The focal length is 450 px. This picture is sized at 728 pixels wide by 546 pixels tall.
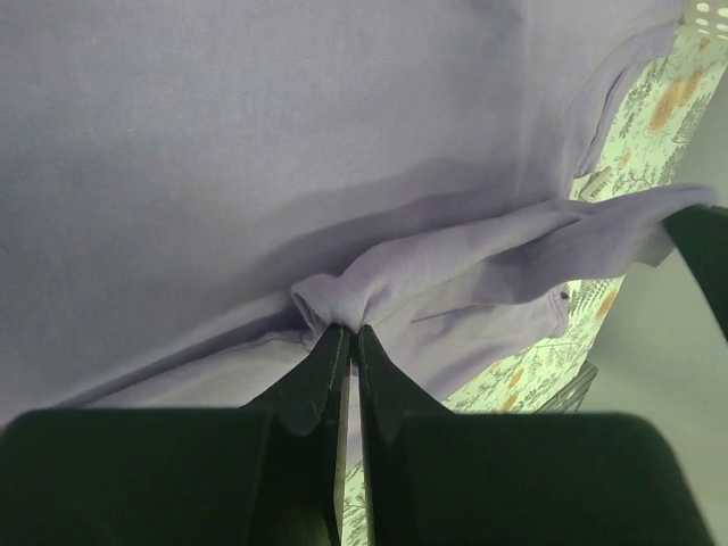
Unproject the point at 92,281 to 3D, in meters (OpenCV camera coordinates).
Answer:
(-0.070, 0.001, 0.118)

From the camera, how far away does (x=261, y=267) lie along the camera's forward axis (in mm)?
153

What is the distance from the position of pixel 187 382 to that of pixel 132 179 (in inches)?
2.77

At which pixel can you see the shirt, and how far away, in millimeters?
(341, 302), 145 millimeters

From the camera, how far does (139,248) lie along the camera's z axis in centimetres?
12.2

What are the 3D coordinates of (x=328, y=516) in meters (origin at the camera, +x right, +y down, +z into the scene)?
(-0.004, 0.036, 0.067)

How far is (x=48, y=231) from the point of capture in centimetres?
10.5

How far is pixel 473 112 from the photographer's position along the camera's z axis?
18.7 cm

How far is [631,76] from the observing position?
26.7cm

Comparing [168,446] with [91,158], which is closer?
[168,446]

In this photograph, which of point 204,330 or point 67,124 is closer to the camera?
point 67,124

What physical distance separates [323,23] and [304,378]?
9.8cm

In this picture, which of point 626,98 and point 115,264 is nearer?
point 115,264

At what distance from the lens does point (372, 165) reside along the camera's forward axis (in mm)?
164

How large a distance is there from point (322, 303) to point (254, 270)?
0.086ft

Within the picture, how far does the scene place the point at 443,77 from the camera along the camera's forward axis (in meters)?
0.166

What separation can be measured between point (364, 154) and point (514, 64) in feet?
0.284

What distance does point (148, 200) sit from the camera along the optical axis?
117 mm
